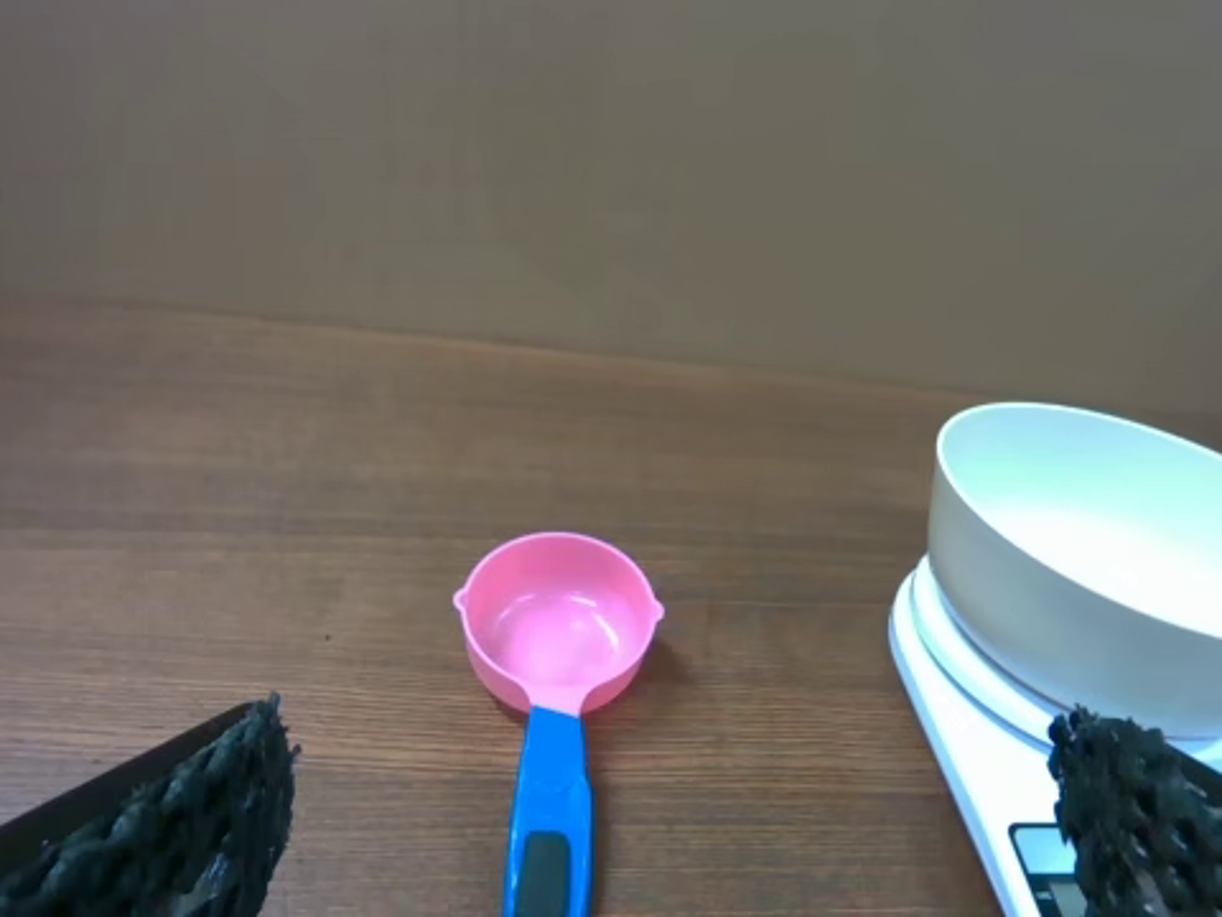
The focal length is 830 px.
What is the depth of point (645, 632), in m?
0.331
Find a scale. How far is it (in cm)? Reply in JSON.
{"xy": [983, 714], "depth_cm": 31.2}
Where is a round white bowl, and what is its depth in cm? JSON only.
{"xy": [1154, 582], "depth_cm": 37.8}
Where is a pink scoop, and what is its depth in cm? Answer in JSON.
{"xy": [558, 607], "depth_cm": 36.0}
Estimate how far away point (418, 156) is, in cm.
54.1
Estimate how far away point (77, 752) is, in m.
0.267
